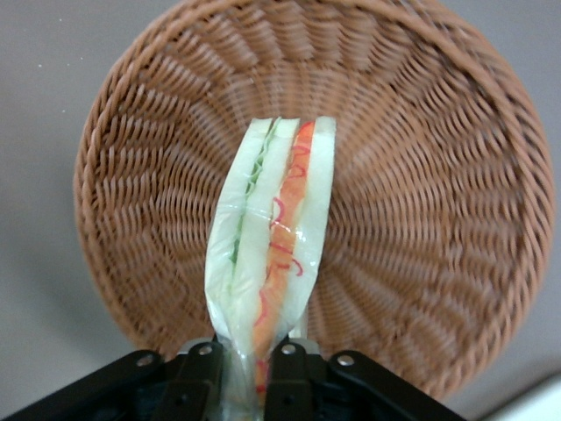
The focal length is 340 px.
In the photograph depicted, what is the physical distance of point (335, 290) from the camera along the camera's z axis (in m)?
0.259

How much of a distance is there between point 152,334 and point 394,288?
0.184m

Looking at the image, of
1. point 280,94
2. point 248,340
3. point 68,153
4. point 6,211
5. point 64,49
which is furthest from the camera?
point 6,211

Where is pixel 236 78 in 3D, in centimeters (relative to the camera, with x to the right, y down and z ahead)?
(-3.2, -9.3, 23.2)

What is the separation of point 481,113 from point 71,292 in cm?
35.2

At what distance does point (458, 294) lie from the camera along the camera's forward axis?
0.749 feet

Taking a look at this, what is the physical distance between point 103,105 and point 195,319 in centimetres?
17.0

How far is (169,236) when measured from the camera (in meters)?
0.268

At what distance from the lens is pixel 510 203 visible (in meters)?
0.193

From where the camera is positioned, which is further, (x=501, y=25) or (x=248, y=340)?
(x=501, y=25)

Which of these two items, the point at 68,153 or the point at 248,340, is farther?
the point at 68,153

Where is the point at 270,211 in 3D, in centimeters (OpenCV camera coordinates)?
(-0.5, -0.1, 14.2)

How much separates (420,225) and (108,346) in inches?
11.74

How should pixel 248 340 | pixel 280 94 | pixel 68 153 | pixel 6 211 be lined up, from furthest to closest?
1. pixel 6 211
2. pixel 68 153
3. pixel 280 94
4. pixel 248 340

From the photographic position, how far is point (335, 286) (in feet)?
0.848

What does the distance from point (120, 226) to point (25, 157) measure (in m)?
0.121

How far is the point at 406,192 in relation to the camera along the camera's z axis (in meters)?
0.233

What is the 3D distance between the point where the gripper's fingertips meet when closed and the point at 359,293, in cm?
11.7

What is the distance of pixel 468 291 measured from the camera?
8.72 inches

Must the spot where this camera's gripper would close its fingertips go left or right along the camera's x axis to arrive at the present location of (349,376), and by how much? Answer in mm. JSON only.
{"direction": "right", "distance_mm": 32}

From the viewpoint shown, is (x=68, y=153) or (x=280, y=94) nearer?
(x=280, y=94)

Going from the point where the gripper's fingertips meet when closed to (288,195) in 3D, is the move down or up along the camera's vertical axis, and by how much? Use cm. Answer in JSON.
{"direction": "up", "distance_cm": 6.1}

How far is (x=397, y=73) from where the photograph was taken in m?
0.207

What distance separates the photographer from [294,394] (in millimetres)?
88

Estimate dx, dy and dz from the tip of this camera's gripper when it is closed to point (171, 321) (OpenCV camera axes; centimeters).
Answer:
(-7.5, 3.0, 10.0)

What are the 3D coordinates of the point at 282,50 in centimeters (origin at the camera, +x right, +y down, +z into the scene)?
(0.0, -10.5, 21.6)

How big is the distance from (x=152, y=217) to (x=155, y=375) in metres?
0.175
